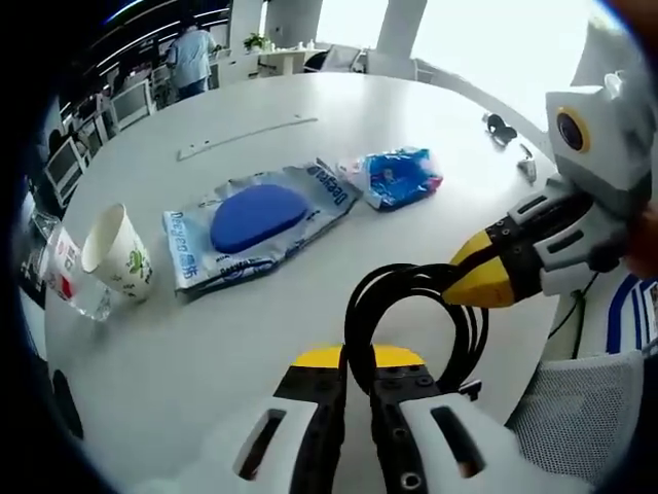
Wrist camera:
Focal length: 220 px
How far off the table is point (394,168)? 0.8 inches
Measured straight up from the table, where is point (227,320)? 0.0 inches
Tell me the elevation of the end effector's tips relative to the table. 2.0 inches
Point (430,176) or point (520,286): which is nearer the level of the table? point (430,176)
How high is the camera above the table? 7.1 inches
